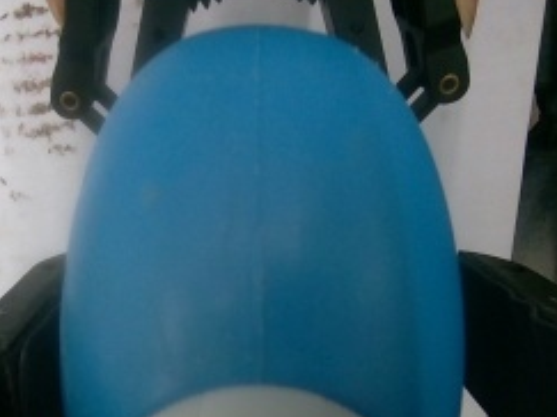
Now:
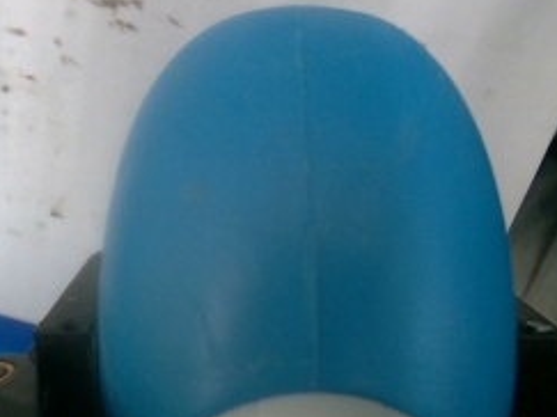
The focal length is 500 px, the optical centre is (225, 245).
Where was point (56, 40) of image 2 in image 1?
[0, 180]
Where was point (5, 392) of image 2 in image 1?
on the gripper
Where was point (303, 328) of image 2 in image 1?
moved
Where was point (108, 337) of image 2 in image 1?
on the gripper
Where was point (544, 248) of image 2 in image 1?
out of view
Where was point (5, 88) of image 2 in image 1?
out of view
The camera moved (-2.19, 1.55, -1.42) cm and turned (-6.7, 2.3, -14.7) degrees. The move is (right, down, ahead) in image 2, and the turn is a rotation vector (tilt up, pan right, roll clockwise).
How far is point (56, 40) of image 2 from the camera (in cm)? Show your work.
In image 1: (0, 180)
Lens distortion: small
Corrected for the turn = (0, 180) rotated by (6.7, -2.3, 14.7) degrees = (1, 57)
Parallax in x = 1 − 56 = -55 px
Pixels from centre = 1 − 225 = -224 px
Depth = (focal length × move right − pixels from centre × move ahead) / parallax = (500 × (-2.19) − (-224) × (-1.42)) / (-55) = (-1095 − 318.08) / (-55) = -1413.08 / (-55) = 25.7 cm
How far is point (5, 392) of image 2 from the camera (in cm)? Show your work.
In image 1: it moves with the camera, so can't triangulate
Depth by eye ≈ 6.9 cm
